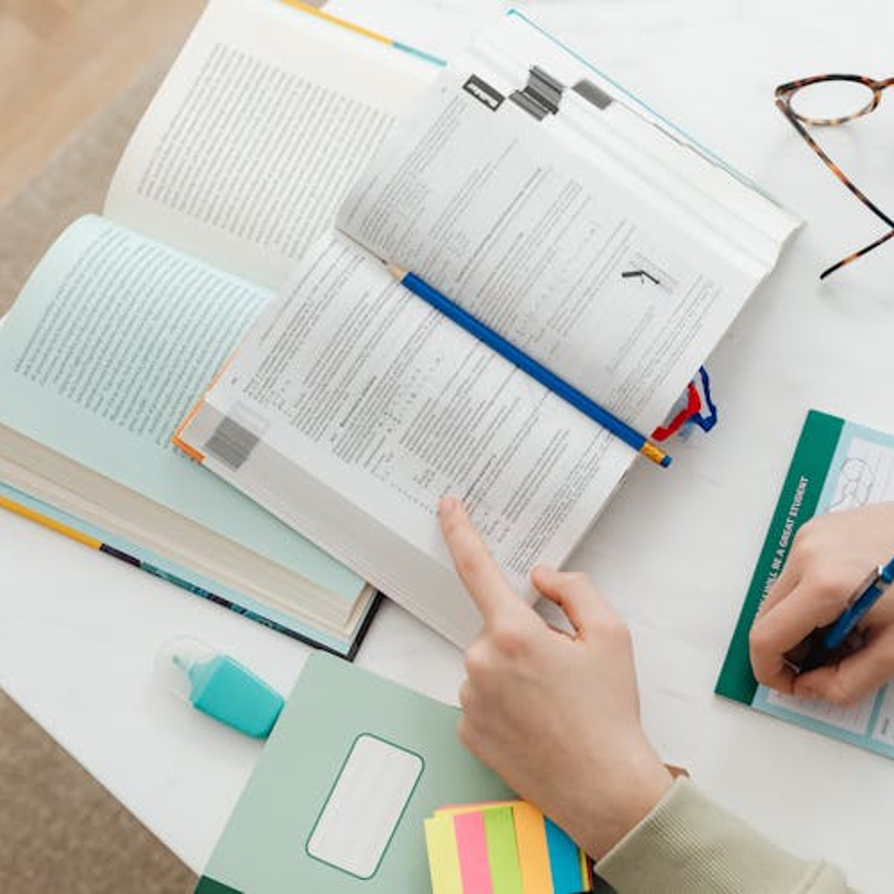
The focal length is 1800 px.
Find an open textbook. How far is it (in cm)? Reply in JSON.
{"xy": [526, 269], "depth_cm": 100.5}
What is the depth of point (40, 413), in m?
1.029
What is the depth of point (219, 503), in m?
1.027
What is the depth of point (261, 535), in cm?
102.4
